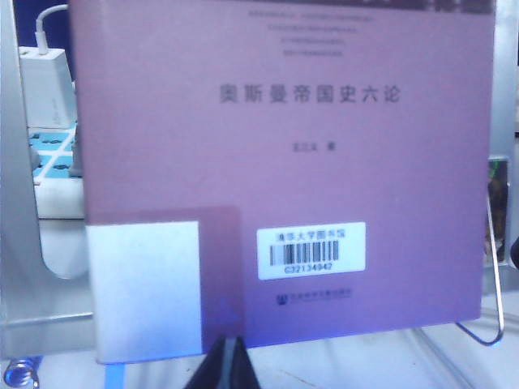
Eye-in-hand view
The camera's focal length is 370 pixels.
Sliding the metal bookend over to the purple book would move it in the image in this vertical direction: up.
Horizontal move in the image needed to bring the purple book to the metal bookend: left.
